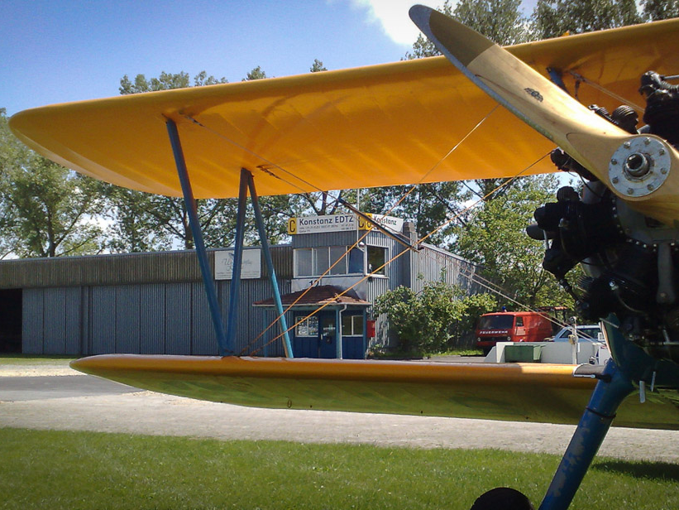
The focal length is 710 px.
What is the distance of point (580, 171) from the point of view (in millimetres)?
2431

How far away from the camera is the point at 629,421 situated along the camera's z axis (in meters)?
4.70

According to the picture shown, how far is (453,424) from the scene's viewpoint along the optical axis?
913cm

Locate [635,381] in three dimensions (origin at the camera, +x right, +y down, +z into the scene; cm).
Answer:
(123, 53, 290)

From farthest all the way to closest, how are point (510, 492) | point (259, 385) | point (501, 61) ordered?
1. point (259, 385)
2. point (510, 492)
3. point (501, 61)

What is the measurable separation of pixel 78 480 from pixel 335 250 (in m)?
18.7

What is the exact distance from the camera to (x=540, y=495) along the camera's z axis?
4.78m

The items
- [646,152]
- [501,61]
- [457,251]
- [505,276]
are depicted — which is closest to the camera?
[646,152]

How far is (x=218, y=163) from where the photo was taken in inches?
239

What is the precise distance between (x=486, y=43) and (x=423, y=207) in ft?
124

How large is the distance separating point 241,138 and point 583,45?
272 centimetres

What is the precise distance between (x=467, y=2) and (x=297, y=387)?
16.6 metres

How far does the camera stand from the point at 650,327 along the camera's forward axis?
2269mm

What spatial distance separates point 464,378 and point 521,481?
1.47m

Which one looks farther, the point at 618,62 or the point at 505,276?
the point at 505,276

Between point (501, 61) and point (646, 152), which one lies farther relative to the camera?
point (501, 61)

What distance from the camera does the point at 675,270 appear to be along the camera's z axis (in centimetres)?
220

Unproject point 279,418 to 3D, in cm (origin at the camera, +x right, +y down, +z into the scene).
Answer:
(-82, 226, 996)

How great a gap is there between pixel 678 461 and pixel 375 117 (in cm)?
411

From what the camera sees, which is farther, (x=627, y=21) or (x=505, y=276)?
(x=505, y=276)

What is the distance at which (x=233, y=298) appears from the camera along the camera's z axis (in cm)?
549

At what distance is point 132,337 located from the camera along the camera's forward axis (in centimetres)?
2951

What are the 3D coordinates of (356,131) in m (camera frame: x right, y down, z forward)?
(0.12, -0.88, 5.08)
